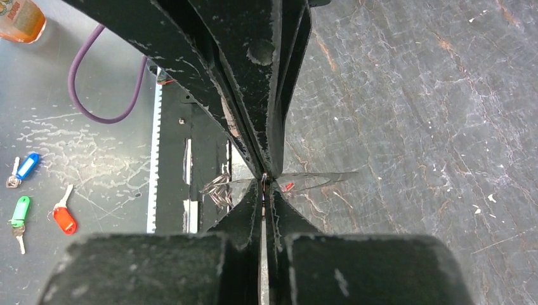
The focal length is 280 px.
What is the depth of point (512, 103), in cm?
37.8
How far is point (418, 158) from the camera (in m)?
0.380
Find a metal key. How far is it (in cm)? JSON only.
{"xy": [17, 231], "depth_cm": 43.7}
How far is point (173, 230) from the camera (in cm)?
40.3
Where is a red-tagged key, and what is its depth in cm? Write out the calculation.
Location: (64, 219)
Opposite edges: (56, 208), (73, 233)
Size in pixels = sqrt((73 - 56)**2 + (233 - 208)**2) = 30 px
Actual size ~ 4.9 cm
Depth = focal length * actual size / size in pixels = 280 * 4.9 / 30 = 45.7 cm
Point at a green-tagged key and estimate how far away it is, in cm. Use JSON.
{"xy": [23, 203], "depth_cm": 44.0}
